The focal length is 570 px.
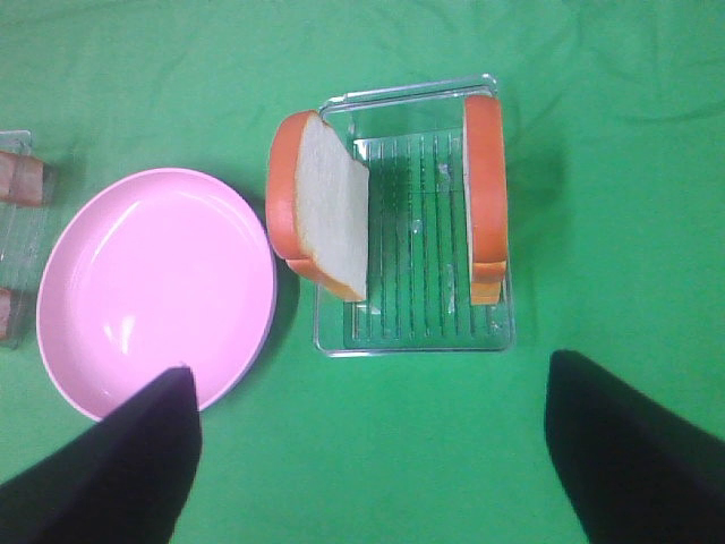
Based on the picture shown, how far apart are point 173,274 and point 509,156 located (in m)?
0.287

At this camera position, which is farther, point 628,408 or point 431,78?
point 431,78

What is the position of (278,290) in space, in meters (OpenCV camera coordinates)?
(-0.067, 0.031, 0.453)

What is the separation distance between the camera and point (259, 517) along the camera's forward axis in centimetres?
41.1

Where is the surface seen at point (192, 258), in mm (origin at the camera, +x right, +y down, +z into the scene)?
(-141, 6, 472)

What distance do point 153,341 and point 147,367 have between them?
21mm

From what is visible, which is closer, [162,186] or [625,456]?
[625,456]

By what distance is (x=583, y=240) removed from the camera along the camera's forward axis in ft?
1.333

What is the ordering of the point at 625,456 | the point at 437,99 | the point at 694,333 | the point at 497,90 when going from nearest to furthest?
1. the point at 625,456
2. the point at 694,333
3. the point at 437,99
4. the point at 497,90

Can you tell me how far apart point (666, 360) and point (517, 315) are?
0.097m

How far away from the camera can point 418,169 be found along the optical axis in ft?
1.494

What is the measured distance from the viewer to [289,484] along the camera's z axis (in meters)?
0.412

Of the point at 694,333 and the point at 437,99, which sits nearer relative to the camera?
the point at 694,333

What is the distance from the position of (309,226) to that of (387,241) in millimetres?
129

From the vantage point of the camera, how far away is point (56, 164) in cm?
54.8

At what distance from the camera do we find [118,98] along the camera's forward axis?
55.3cm

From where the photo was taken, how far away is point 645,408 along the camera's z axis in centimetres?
9.3

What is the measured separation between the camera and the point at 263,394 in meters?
0.434

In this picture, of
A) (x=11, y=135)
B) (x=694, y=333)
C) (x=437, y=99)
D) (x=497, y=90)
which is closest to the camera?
(x=694, y=333)

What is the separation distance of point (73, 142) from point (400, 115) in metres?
0.324

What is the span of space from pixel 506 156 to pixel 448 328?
14.2 cm

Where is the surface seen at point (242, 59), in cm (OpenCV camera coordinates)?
(-11.1, -17.9, 52.9)

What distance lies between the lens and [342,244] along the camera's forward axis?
37.7 centimetres
